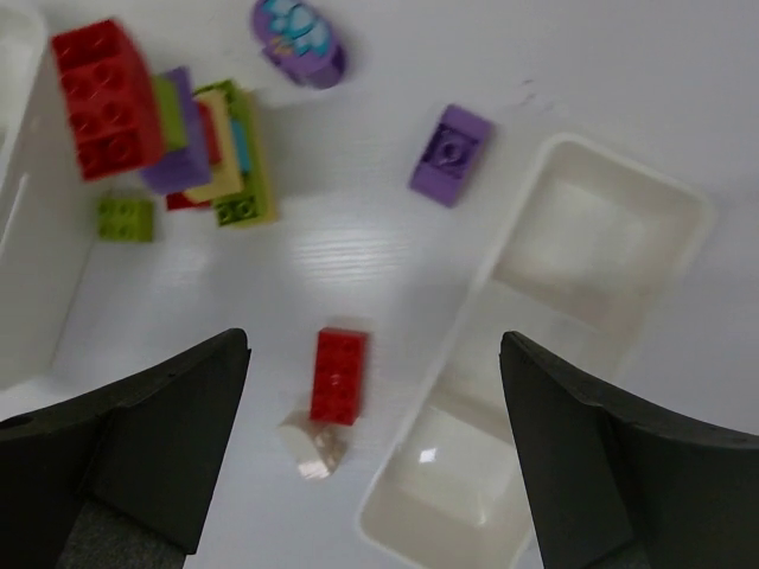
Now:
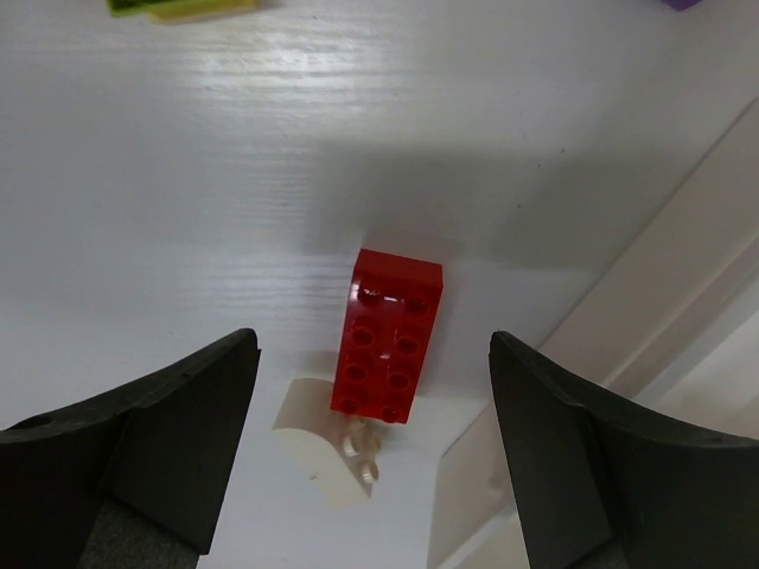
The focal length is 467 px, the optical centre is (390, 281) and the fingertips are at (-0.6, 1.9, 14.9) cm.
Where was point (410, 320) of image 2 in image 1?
[346, 356]
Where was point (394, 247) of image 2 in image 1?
[340, 324]
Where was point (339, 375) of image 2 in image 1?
[312, 396]
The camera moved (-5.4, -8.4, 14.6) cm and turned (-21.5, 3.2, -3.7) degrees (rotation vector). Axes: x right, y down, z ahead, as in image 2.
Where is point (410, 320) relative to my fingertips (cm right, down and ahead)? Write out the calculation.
In image 1: (346, 356)
Lens distortion: small
With the camera's turn undone = (346, 356) rotated by (21.5, -3.2, 3.7) degrees = (319, 175)
Parallax in y = 175 - 320 = -145 px
Pixels from centre = 175 - 281 = -106 px
Depth = (focal length × move down - pixels from centre × move ahead) / parallax = (467 × (-8.4) - (-106) × 14.6) / (-145) = (-3922.8 - (-1547.6)) / (-145) = -2375.2 / (-145) = 16.4 cm
Right of the camera = (x - centre x) × depth / focal length = (410 - 390) × 16.4 / 467 = 0.7 cm
Down from the camera = (y - centre y) × depth / focal length = (320 - 281) × 16.4 / 467 = 1.4 cm
From the fingertips = (right, down, depth) - fingertips = (0.7, 1.4, 16.4) - (-0.6, 1.9, 14.9) = (1.3, -0.5, 1.5) cm
If I closed now, would that point be between the fingertips? maybe
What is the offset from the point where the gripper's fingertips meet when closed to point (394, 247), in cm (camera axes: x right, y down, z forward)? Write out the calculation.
In image 1: (340, 324)
Lens distortion: small
With the camera's turn undone = (340, 324) rotated by (21.5, -3.2, 3.7) degrees = (314, 140)
Parallax in y = 140 - 247 = -107 px
Pixels from centre = 140 - 281 = -141 px
Depth = (focal length × move down - pixels from centre × move ahead) / parallax = (467 × (-8.4) - (-141) × 14.6) / (-107) = (-3922.8 - (-2058.6)) / (-107) = -1864.2 / (-107) = 17.4 cm
Right of the camera = (x - centre x) × depth / focal length = (394 - 390) × 17.4 / 467 = 0.1 cm
Down from the camera = (y - centre y) × depth / focal length = (247 - 281) × 17.4 / 467 = -1.3 cm
From the fingertips = (right, down, depth) - fingertips = (0.1, -1.3, 17.4) - (-0.6, 1.9, 14.9) = (0.7, -3.2, 2.5) cm
If I closed now, would that point be between the fingertips? no
